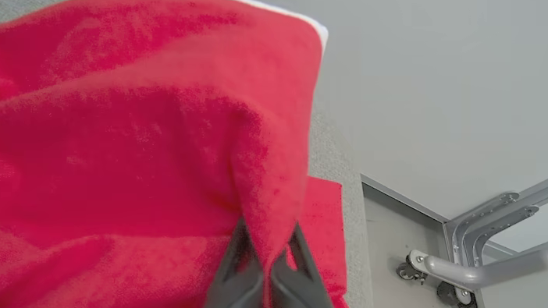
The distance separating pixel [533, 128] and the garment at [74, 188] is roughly 74 cm.
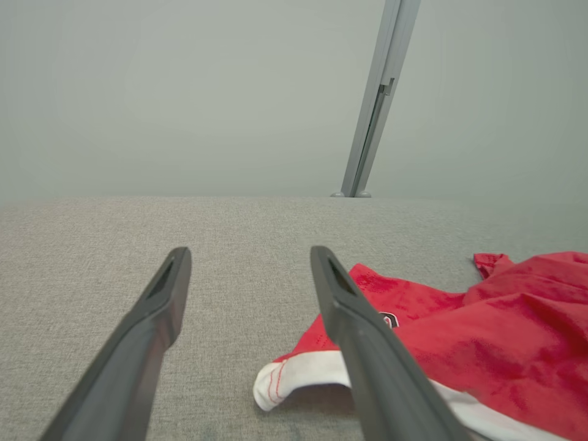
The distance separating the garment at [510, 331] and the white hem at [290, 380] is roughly 14 cm.
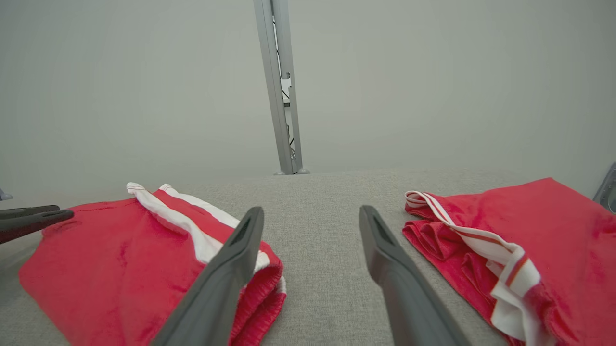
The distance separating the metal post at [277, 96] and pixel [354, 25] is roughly 24 cm.
